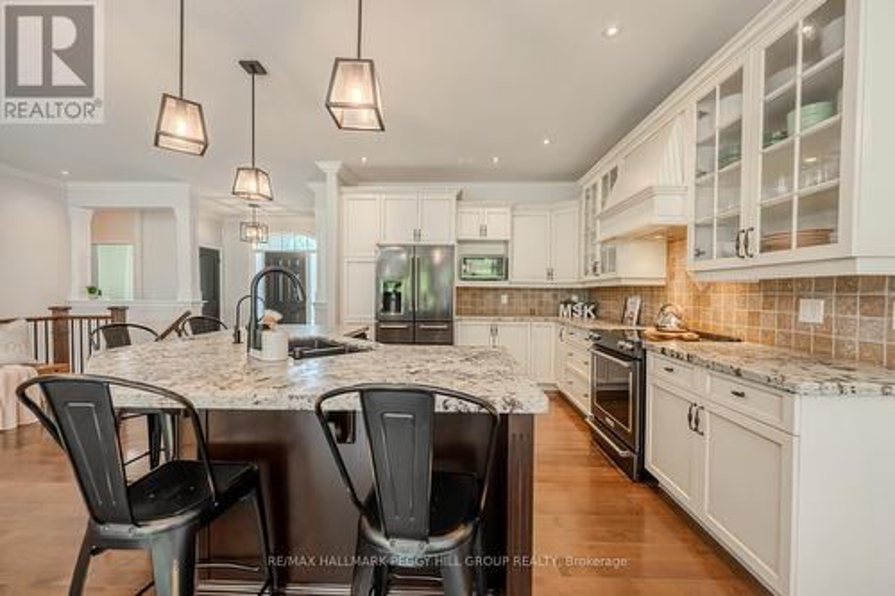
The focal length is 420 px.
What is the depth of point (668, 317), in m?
3.237
